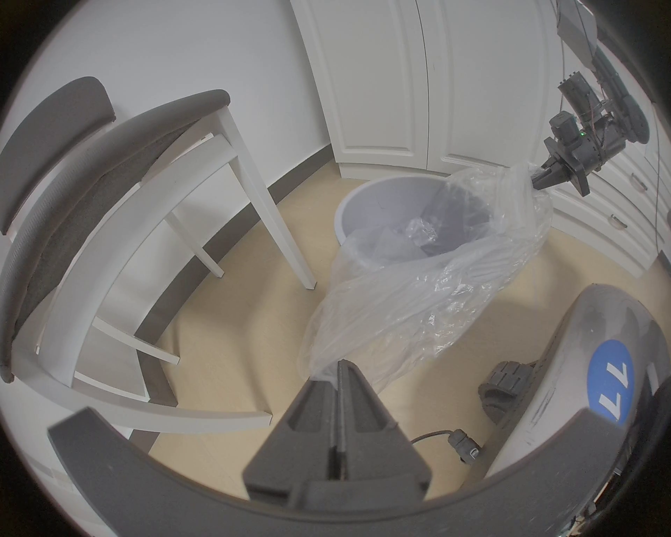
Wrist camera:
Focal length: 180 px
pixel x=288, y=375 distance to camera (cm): 35.2
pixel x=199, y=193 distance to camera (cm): 50.7
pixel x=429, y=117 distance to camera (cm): 42.1
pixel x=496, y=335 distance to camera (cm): 29.3
